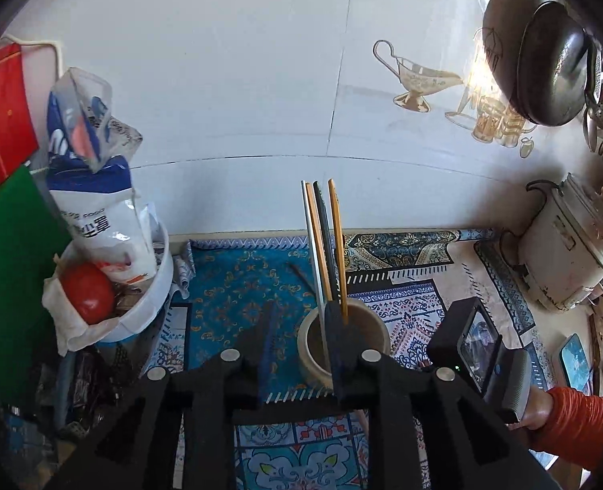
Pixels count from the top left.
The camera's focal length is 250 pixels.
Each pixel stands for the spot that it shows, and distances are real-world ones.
Between point column 448, row 166 and point column 412, row 102, the distance is 132mm.
The distance from the camera to point column 148, row 238 is 226mm.
The z-distance from the camera to point column 412, row 102 is 246mm.
From the viewpoint, point column 411, row 201 is farther than point column 283, row 391 by approximately 103mm.
